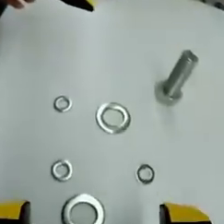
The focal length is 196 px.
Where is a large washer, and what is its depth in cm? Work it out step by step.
Position in the image: (114, 117)
Edges: (95, 118), (130, 118)
Span in pixels = 130 - 95 = 35 px
True span ≈ 3.6 cm
Distance from the camera = focal length · true span / span in pixels = 196 · 3.6 / 35 = 20.2 cm
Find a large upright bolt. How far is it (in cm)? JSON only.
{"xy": [176, 77], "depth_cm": 18.1}
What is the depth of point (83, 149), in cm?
17.7
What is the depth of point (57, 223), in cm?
14.2
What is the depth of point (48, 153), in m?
0.172
